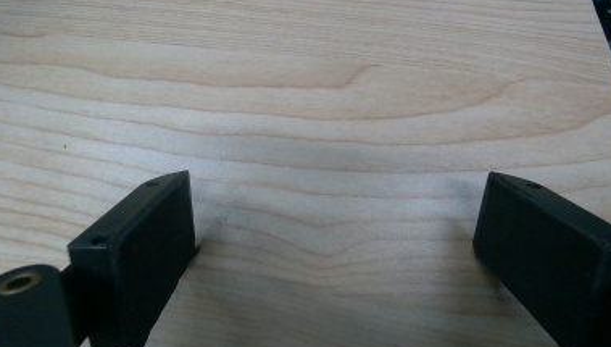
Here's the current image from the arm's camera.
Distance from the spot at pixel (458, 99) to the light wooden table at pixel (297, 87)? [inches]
2.3 inches

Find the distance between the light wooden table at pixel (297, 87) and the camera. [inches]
5.1 inches

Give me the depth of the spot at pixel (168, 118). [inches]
4.8 inches

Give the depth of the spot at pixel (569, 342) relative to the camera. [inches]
2.5 inches

